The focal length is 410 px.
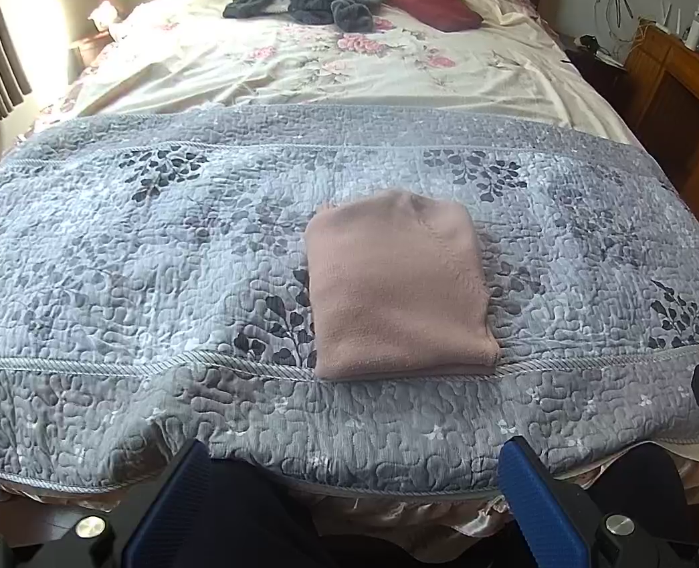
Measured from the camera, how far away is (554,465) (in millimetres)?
403

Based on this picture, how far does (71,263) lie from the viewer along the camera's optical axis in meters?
0.53

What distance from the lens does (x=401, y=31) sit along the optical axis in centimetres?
120.2

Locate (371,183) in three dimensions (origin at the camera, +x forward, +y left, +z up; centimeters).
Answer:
(71.5, -3.8, 17.8)

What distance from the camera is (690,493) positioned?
437 millimetres

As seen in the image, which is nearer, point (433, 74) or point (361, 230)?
point (361, 230)

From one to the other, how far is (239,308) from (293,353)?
0.09 meters

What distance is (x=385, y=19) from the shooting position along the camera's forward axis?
1.27m

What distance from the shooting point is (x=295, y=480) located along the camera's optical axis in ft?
1.28

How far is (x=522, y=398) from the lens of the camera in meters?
0.45

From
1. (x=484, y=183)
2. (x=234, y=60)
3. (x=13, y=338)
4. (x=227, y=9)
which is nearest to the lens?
(x=13, y=338)

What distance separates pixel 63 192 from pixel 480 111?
0.93 meters

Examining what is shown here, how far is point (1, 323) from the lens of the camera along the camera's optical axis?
1.474ft

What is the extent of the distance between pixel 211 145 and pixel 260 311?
1.453 feet

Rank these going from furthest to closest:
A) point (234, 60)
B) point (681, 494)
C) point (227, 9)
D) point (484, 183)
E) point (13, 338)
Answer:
point (227, 9) > point (234, 60) > point (484, 183) > point (13, 338) > point (681, 494)

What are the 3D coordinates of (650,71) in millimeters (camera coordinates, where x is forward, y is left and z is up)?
(1661, -1701, 1287)

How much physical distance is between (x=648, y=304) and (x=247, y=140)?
80.0 cm

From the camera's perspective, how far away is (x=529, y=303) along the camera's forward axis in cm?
54.0

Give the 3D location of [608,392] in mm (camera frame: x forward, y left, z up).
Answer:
(457, -346, -135)

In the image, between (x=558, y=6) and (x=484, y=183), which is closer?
(x=484, y=183)

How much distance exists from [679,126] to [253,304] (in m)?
2.64

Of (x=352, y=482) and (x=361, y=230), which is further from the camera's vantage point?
(x=361, y=230)

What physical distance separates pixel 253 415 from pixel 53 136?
0.84 meters
